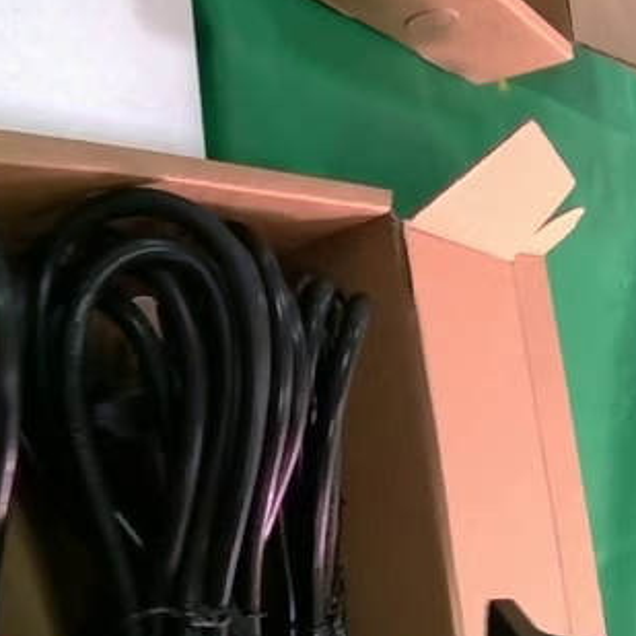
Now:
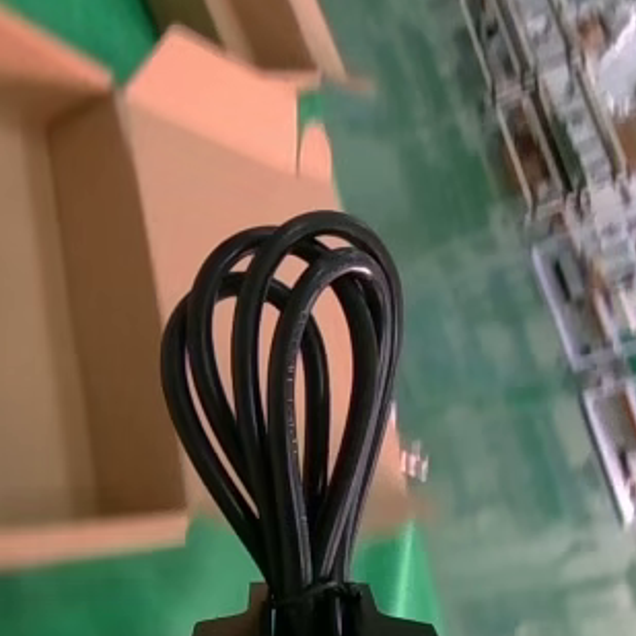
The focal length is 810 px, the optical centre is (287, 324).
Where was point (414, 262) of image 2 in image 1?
hidden
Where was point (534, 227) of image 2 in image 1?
out of view
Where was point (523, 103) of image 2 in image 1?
out of view
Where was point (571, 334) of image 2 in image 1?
out of view
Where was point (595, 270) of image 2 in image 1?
out of view
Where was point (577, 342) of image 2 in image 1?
out of view
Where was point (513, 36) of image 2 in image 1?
out of view
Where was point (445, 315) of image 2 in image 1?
out of view
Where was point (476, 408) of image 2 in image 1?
out of view
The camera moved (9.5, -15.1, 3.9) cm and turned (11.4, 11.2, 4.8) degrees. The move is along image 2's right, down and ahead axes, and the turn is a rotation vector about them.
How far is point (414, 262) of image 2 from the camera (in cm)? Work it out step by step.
Match in image 1: hidden, so can't triangulate
Depth ≈ 364.3 cm
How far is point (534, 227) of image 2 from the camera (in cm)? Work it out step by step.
Match in image 1: out of view, so can't triangulate
Depth ≈ 584.5 cm
